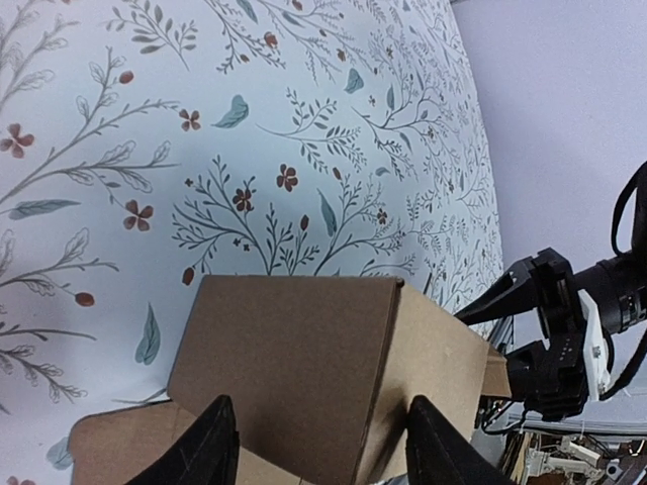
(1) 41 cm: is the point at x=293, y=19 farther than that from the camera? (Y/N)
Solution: N
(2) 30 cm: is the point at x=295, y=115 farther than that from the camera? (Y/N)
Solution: N
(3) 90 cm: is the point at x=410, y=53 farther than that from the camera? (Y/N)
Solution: N
